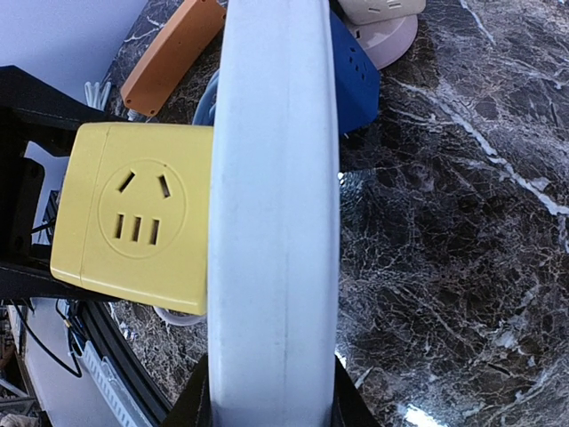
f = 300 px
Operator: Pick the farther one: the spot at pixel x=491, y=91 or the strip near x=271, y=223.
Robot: spot at pixel x=491, y=91
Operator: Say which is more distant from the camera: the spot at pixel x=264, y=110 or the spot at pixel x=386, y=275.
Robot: spot at pixel x=386, y=275
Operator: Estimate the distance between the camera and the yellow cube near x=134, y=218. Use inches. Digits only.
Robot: 3.4
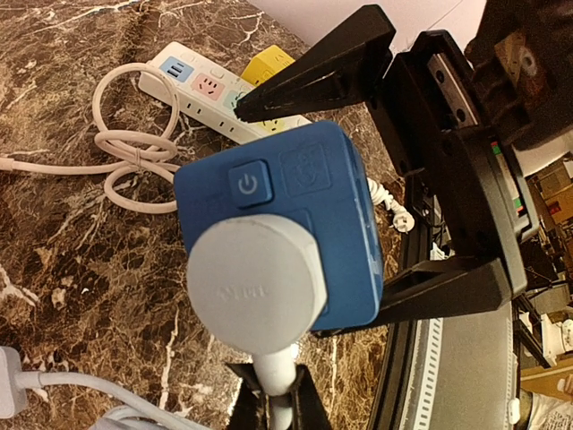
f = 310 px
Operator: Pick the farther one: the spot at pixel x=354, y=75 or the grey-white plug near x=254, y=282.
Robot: spot at pixel x=354, y=75
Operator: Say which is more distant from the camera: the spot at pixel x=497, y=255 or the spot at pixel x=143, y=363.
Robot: spot at pixel x=143, y=363
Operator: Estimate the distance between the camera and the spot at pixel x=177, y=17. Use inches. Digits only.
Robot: 15.3
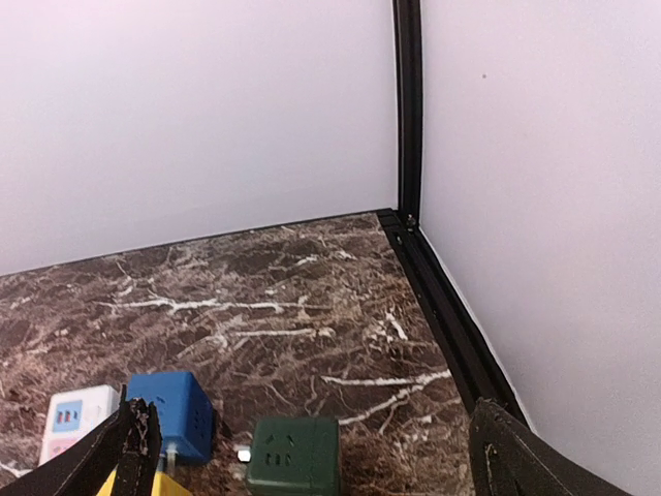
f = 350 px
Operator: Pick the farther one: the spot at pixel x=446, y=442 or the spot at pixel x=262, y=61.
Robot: spot at pixel x=262, y=61
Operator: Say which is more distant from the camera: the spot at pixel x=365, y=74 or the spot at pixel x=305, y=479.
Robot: spot at pixel x=365, y=74
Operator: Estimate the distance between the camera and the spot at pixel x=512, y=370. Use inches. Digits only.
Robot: 11.8
